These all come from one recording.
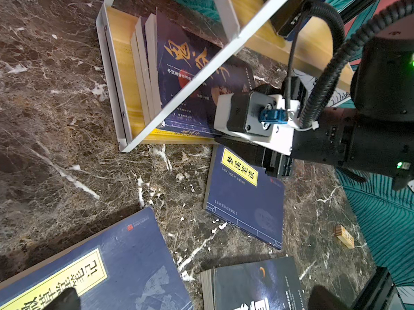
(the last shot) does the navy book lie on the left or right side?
left
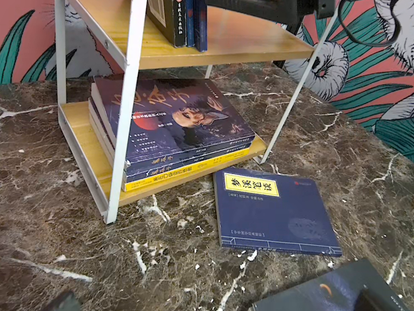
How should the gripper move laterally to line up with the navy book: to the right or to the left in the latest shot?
right
